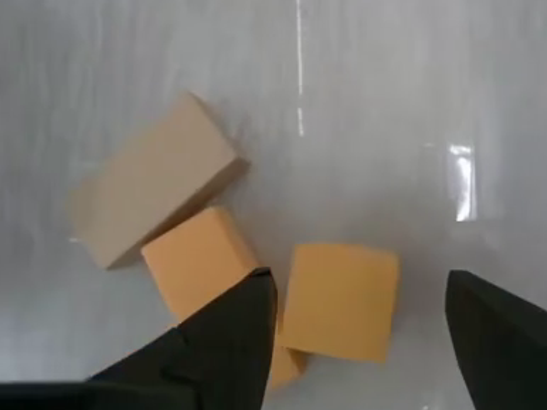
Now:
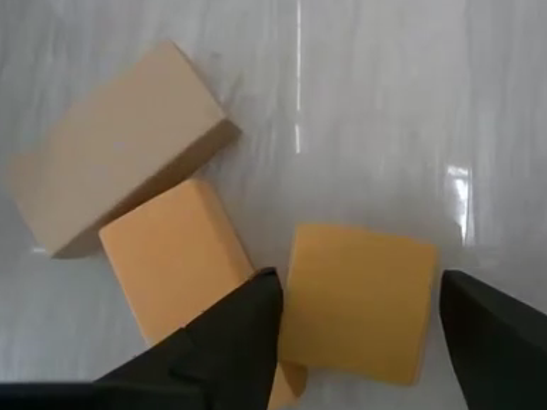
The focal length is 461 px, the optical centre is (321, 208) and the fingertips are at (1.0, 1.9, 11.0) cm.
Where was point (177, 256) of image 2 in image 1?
[205, 268]
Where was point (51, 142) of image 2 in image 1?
[99, 180]
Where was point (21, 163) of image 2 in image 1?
[76, 198]
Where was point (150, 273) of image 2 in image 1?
[184, 281]
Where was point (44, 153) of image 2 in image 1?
[94, 189]
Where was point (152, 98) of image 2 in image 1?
[177, 143]
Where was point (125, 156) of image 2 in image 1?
[158, 190]
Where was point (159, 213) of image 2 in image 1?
[188, 235]
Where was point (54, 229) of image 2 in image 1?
[104, 249]
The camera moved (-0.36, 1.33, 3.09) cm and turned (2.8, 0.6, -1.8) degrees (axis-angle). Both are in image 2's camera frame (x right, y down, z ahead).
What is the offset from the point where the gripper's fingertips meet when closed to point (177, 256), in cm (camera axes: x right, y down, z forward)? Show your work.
Same point in image 1: (205, 268)
Lens distortion: small
With the camera's turn undone = (205, 268) rotated by (-2.8, -0.6, 1.8) degrees = (197, 287)
Shift in y = 287 − 256 = 31 px
Pixels from centre = 287 − 208 = 79 px
Depth = (focal length × move down − pixels from centre × move ahead) ÷ shift = (461 × 1.33 − 79 × 3.09) ÷ 31 = (613.13 − 244.11) ÷ 31 = 369.02 ÷ 31 = 11.9 cm
Right of the camera = (x − centre x) × depth ÷ focal length = (177 − 321) × 11.9 ÷ 461 = -3.7 cm
Down from the camera = (y − centre y) × depth ÷ focal length = (256 − 208) × 11.9 ÷ 461 = 1.2 cm
Offset = (right, down, depth) − fingertips = (-3.7, 1.2, 11.9) − (1.0, 1.9, 11.0) = (-4.7, -0.7, 0.9) cm
Between the fingers? maybe
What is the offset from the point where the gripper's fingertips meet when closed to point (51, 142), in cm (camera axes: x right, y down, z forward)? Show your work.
Same point in image 1: (99, 180)
Lens distortion: small
With the camera's turn undone = (99, 180) rotated by (-2.8, -0.6, 1.8) degrees = (94, 195)
Shift in y = 195 − 142 = 53 px
Pixels from centre = 195 − 208 = -13 px
Depth = (focal length × move down − pixels from centre × move ahead) ÷ shift = (461 × 1.33 − (-13) × 3.09) ÷ 53 = (613.13 − (-40.17)) ÷ 53 = 653.3 ÷ 53 = 12.3 cm
Right of the camera = (x − centre x) × depth ÷ focal length = (51 − 321) × 12.3 ÷ 461 = -7.2 cm
Down from the camera = (y − centre y) × depth ÷ focal length = (142 − 208) × 12.3 ÷ 461 = -1.8 cm
Offset = (right, down, depth) − fingertips = (-7.2, -1.8, 12.3) − (1.0, 1.9, 11.0) = (-8.2, -3.7, 1.3) cm
Between the fingers? no
